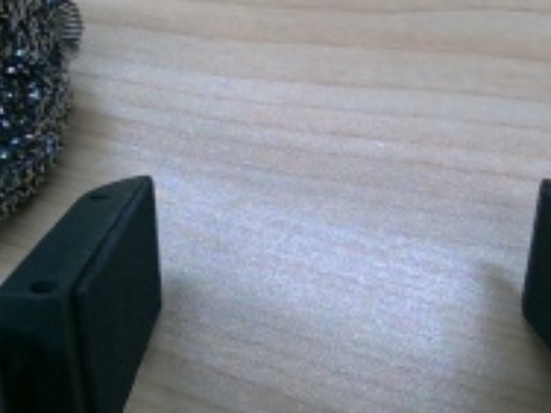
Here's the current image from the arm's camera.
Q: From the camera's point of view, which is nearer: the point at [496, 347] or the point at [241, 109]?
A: the point at [496, 347]
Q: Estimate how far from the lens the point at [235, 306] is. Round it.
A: 11 cm
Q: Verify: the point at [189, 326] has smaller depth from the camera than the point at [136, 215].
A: no
